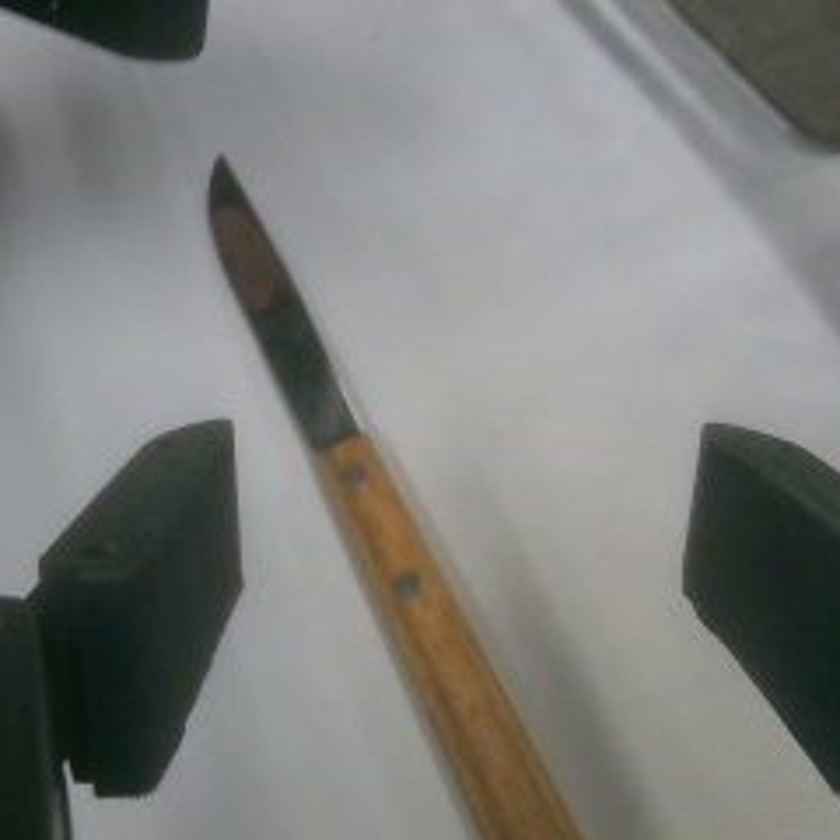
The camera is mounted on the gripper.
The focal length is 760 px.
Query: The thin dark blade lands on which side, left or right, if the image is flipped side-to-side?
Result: Right
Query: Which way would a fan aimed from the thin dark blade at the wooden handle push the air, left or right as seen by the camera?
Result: Right
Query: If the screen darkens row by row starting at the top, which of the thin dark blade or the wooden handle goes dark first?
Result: The thin dark blade
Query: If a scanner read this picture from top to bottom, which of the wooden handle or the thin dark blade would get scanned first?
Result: The thin dark blade
